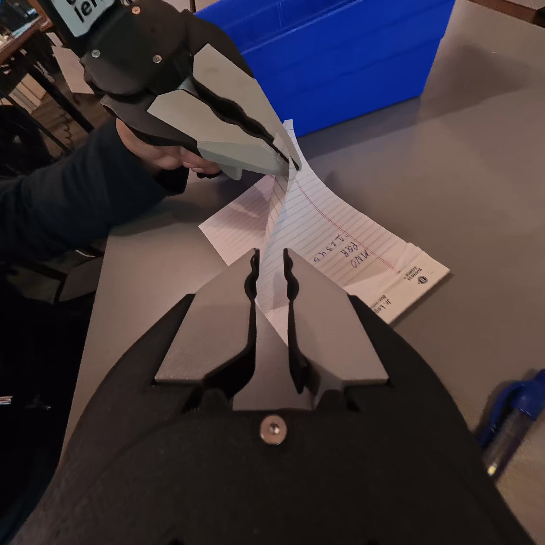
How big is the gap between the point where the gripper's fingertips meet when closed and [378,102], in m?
0.247

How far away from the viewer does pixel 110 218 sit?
1.025 feet

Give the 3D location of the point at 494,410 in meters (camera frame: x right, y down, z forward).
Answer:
(0.122, 0.076, 0.125)

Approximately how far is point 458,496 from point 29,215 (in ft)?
1.473

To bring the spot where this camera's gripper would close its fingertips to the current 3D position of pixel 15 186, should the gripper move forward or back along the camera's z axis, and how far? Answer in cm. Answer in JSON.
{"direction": "forward", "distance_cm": 14.2}

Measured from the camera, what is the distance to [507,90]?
0.756ft

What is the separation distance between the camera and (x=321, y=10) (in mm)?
327

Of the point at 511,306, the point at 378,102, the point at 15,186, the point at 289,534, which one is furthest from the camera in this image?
the point at 15,186

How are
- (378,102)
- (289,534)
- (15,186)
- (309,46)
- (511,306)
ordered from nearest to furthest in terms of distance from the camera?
1. (289,534)
2. (511,306)
3. (309,46)
4. (378,102)
5. (15,186)

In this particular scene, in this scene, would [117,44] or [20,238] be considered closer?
[117,44]

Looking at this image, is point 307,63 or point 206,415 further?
point 307,63

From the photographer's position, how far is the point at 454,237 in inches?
7.09

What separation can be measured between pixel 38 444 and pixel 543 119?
0.614 m

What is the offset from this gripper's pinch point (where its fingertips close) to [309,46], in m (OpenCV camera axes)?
(0.034, -0.192, 0.056)

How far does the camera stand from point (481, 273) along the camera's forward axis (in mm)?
163

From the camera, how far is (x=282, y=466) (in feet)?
0.145

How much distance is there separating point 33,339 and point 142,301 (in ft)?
0.680

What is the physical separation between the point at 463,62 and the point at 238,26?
0.301m

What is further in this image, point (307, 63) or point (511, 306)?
point (307, 63)

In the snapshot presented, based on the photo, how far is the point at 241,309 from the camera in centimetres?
8.7

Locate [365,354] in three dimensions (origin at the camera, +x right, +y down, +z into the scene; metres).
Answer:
(0.029, 0.025, 0.071)

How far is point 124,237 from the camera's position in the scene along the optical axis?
0.305m

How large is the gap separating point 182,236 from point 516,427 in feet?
1.003

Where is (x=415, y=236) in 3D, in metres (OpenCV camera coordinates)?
(0.119, -0.030, 0.189)

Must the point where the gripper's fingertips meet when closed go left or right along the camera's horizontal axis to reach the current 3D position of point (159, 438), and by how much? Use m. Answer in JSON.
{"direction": "left", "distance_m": 0.023}

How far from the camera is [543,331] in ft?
0.455

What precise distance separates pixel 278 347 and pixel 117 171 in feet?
0.906
